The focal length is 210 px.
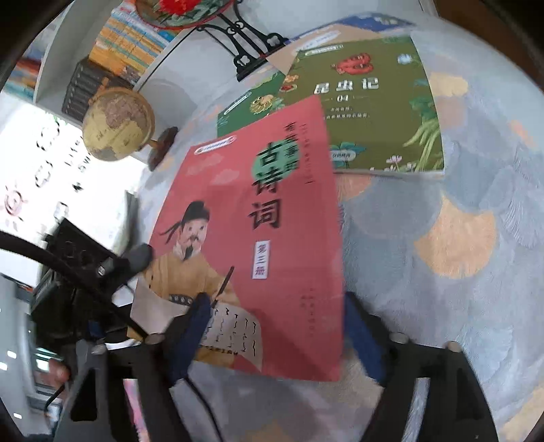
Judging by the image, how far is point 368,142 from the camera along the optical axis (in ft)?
0.416

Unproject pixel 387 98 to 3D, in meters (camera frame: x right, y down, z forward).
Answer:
(0.093, -0.116, 0.124)

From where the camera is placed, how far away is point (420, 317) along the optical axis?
0.088 metres

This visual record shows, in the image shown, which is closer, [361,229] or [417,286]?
[417,286]

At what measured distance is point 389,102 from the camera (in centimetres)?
12.2

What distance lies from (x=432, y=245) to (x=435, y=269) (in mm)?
14

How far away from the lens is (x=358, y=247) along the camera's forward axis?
121 mm

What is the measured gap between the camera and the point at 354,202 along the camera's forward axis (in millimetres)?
130

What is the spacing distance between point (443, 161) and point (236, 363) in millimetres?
184

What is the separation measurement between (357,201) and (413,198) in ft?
0.125

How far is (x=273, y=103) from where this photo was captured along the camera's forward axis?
21.5 cm

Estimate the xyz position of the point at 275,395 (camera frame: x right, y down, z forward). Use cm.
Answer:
(0.1, 11.0, 11.9)

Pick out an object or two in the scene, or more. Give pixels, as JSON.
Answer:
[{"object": "tablecloth", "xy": [458, 238]}]

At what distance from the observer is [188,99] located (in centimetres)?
43.2

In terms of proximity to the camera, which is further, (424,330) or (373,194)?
(373,194)

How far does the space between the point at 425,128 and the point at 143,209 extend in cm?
47.5

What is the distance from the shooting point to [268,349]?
0.113m

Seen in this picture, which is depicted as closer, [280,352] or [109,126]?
[280,352]
